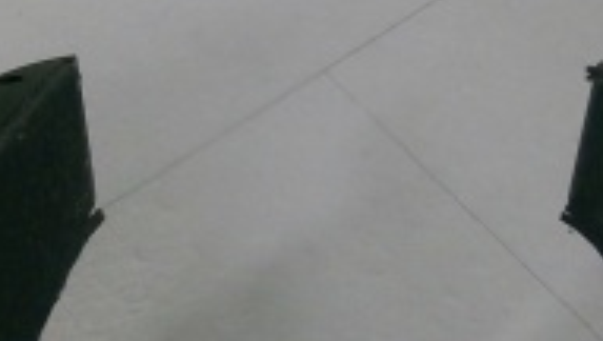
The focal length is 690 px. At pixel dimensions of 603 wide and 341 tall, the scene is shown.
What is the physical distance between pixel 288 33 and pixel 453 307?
84 millimetres

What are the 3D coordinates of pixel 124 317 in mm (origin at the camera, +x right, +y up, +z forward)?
(-37, -31, 142)

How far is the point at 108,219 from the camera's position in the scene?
0.504 ft

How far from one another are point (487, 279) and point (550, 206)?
0.081ft

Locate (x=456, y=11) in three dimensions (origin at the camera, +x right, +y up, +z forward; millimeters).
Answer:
(43, 44, 191)

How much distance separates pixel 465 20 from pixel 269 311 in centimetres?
9.9

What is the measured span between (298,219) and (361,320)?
2.7 centimetres

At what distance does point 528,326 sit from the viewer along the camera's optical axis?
5.73 inches

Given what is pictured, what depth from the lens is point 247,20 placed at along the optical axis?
0.186 m

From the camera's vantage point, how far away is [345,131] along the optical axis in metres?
0.169

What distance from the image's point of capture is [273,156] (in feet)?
0.538

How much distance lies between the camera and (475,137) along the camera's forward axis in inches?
6.66

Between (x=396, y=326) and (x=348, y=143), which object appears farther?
(x=348, y=143)

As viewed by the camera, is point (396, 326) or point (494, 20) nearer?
point (396, 326)

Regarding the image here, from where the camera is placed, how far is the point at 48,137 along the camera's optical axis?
0.305 feet

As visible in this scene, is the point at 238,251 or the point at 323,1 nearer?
the point at 238,251

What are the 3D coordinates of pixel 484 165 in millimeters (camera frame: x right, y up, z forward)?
(44, 1, 165)

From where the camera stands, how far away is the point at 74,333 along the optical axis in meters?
0.140

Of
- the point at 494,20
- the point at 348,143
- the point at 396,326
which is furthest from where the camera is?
the point at 494,20

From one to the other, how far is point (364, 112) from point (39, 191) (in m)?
0.098

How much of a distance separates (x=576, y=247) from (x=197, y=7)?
0.114 metres

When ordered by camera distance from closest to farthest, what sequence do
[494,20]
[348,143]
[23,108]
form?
[23,108] < [348,143] < [494,20]

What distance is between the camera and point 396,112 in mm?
173
